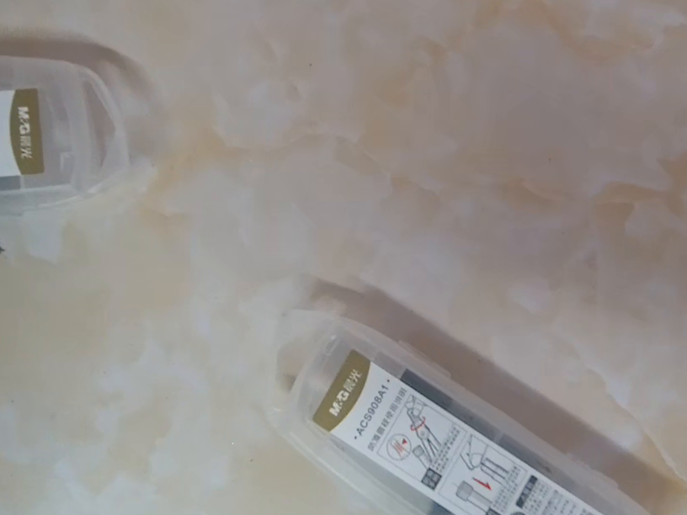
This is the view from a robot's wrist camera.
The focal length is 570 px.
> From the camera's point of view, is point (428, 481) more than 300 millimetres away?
no
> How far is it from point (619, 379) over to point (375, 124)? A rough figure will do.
12 centimetres
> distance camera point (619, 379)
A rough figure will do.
19 centimetres
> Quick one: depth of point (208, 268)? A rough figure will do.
20 centimetres
